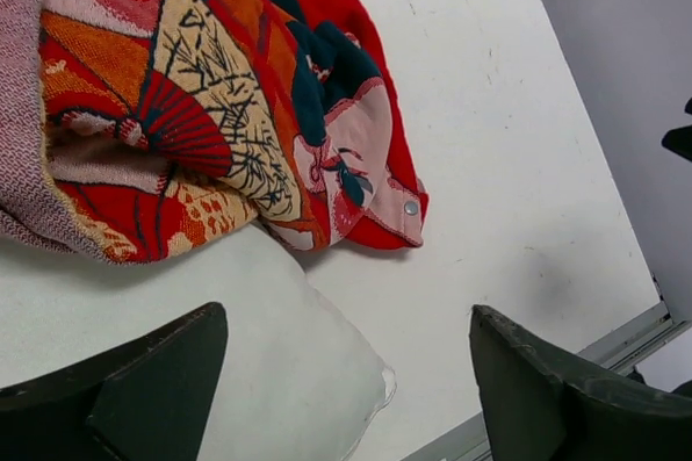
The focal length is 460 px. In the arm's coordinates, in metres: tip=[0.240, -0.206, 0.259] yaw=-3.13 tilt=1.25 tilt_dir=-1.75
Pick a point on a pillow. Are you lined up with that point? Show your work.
Pillow: at (261, 365)
Where the gripper would land if it went straight down: (256, 348)
Offset right in the picture ≈ 0.005 m
Offset up in the picture ≈ -0.007 m
Picture right, in the arm's axes = (cos(yaw), sin(yaw)) = (cos(-3.13), sin(-3.13)) = (-1.000, -0.012)
Picture up, in the arm's axes = (-sin(yaw), cos(yaw)) = (0.012, -1.000)
Move = offset right * picture right + offset up * picture up = 0.005 * (-1.000, -0.012) + (-0.007) * (0.012, -1.000) = (-0.005, 0.007) m
New position = tip + move = (0.240, -0.206) + (-0.005, 0.007) = (0.235, -0.199) m
Length of the move = sqrt((-0.005)^2 + 0.007^2) = 0.009 m
Lined up (within 0.02 m)? 0.009 < 0.02, so yes
